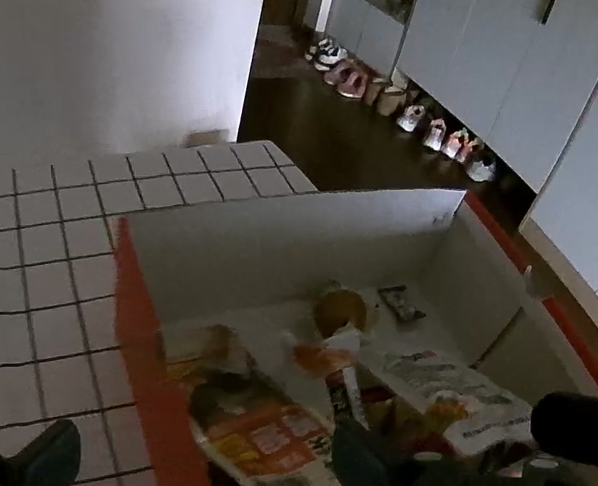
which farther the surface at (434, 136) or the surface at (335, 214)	surface at (434, 136)
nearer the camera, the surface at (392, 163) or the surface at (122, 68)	surface at (122, 68)
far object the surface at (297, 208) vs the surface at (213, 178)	surface at (213, 178)
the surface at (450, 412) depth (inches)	11.3
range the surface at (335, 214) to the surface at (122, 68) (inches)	35.2
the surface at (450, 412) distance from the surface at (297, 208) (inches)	6.4
